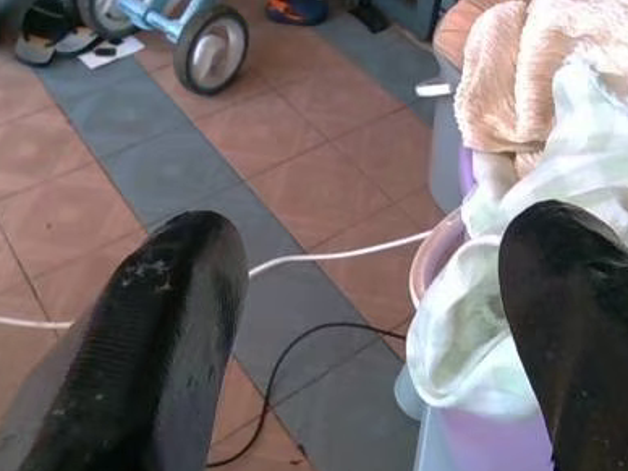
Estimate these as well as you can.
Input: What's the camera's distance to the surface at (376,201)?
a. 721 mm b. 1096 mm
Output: b. 1096 mm
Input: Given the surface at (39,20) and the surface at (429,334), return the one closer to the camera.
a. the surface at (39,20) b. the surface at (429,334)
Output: b. the surface at (429,334)
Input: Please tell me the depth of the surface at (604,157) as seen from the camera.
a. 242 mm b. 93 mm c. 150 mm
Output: a. 242 mm
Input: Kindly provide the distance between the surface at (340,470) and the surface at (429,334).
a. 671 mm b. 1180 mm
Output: a. 671 mm
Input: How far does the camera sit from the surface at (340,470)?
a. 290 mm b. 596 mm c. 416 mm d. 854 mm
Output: d. 854 mm
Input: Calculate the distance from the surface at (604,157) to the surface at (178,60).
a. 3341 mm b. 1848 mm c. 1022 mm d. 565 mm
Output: c. 1022 mm
